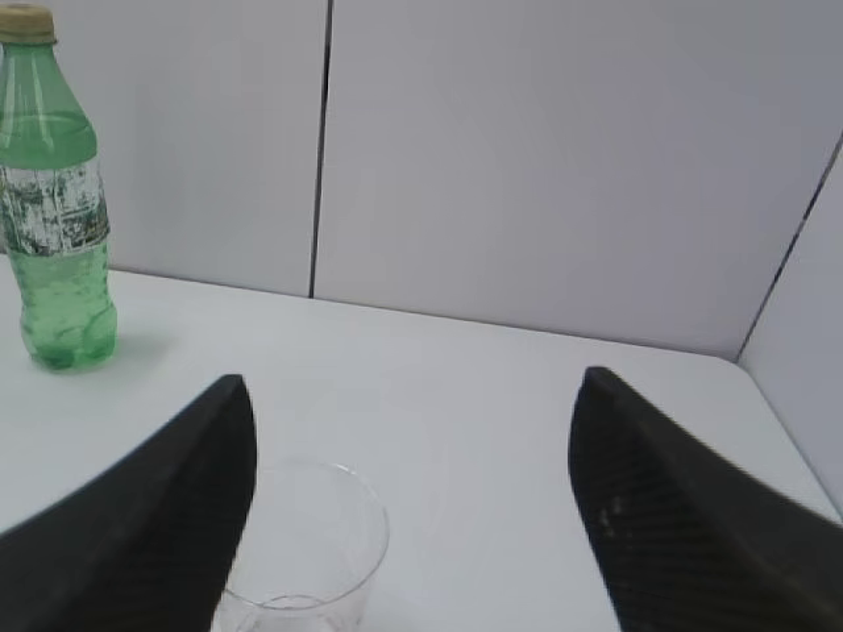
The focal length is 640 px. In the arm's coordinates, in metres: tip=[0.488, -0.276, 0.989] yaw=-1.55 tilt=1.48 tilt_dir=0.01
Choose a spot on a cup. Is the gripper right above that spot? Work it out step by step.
Cup: at (306, 554)
Spot straight below the gripper: below the picture
Gap right in the picture ≈ -0.032 m
Gap up in the picture ≈ 0.138 m
Picture right, in the arm's axes = (cos(yaw), sin(yaw)) = (cos(-1.55), sin(-1.55)) = (0.021, -1.000)
Picture up, in the arm's axes = (-sin(yaw), cos(yaw)) = (1.000, 0.021)
Move = gap right × picture right + gap up × picture up = -0.032 × (0.021, -1.000) + 0.138 × (1.000, 0.021) = (0.137, 0.035) m
New position = tip + move = (0.488, -0.276) + (0.137, 0.035) = (0.625, -0.241) m
Distance to move = √(0.137² + 0.035²) = 0.141 m
Lined up (within 0.02 m)? 0.141 ≥ 0.02, so no
